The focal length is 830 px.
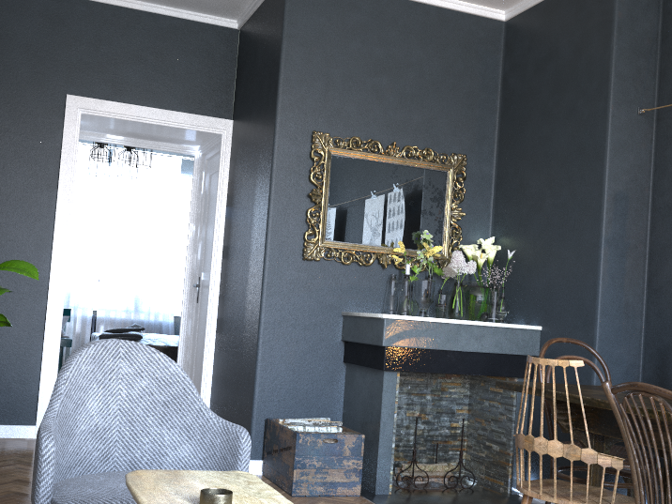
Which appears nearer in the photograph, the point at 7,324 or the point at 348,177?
the point at 7,324

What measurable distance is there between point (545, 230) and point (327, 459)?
5.99 feet

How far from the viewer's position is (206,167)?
6.76 metres

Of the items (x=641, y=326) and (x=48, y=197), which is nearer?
(x=641, y=326)

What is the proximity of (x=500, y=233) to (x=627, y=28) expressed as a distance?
1.44m

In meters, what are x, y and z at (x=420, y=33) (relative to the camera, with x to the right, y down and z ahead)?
(0.53, -1.37, 5.28)

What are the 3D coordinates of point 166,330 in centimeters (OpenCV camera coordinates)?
(-208, 97, 1017)

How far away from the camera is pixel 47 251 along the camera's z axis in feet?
18.0

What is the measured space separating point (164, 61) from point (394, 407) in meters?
2.97

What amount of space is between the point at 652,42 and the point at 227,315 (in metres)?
3.06

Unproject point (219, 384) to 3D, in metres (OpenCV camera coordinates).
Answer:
(-0.79, 0.89, 5.59)

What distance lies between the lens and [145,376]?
104 inches

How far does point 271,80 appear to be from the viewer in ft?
16.7

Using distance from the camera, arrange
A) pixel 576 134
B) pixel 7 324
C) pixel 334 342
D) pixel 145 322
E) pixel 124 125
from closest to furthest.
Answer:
pixel 7 324 < pixel 576 134 < pixel 334 342 < pixel 124 125 < pixel 145 322

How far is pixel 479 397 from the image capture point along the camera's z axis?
16.8ft

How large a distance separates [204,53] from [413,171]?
184 centimetres

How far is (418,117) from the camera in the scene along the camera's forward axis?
5.24 metres

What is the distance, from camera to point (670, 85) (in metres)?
4.44

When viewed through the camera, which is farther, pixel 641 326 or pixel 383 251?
pixel 383 251

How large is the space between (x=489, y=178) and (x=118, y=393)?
3.40 m

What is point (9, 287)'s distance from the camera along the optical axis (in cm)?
539

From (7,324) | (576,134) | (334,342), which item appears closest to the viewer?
(7,324)

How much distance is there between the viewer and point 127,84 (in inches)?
226
